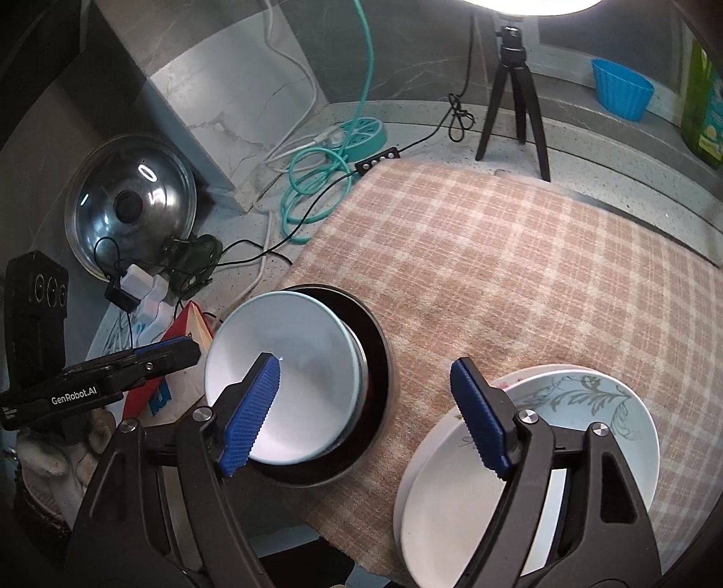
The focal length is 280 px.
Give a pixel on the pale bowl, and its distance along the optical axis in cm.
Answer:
[312,384], 16.0 cm

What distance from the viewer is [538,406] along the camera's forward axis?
14.0 centimetres

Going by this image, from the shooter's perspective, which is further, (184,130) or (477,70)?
(184,130)

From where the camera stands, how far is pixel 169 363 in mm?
138

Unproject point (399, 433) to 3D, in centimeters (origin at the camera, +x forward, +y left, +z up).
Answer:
(19.6, -2.9, -11.7)

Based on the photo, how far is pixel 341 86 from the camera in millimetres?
470

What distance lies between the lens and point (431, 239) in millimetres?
275

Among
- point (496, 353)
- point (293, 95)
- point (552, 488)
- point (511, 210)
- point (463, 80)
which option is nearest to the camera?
point (552, 488)

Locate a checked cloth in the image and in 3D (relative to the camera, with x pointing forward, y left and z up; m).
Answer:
(519,271), at (0.225, -0.143, 0.013)

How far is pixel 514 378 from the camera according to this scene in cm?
16.3

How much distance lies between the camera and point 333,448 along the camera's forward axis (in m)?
0.140

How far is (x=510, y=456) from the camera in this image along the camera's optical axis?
0.189 ft

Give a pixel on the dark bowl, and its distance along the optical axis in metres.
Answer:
(375, 361), 0.163 metres

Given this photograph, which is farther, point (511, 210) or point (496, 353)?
point (511, 210)

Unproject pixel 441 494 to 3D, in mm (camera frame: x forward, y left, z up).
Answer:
(133, -49, -131)

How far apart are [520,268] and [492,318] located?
5.8 centimetres

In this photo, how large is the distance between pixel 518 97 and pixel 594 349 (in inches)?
12.56

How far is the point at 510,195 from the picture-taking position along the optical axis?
272 mm

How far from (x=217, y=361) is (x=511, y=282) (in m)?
0.246

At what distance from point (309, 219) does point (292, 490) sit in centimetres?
34.4
